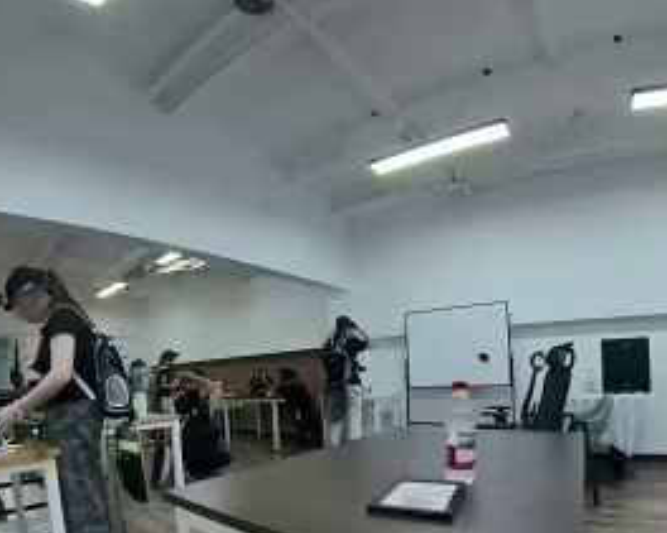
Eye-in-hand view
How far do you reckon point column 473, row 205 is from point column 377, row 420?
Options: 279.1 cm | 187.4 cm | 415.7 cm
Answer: 279.1 cm
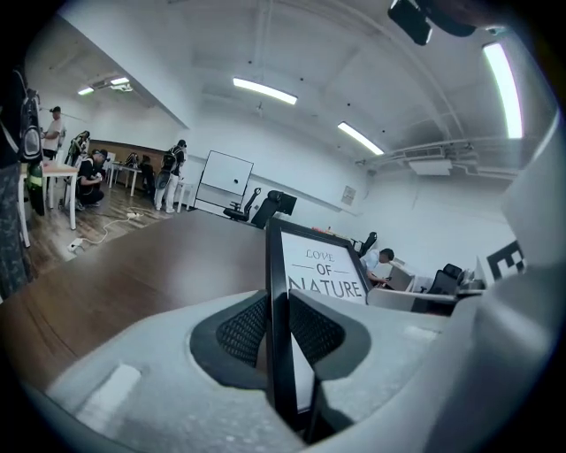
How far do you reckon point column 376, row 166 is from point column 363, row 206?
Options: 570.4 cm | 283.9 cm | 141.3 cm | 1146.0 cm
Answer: 141.3 cm
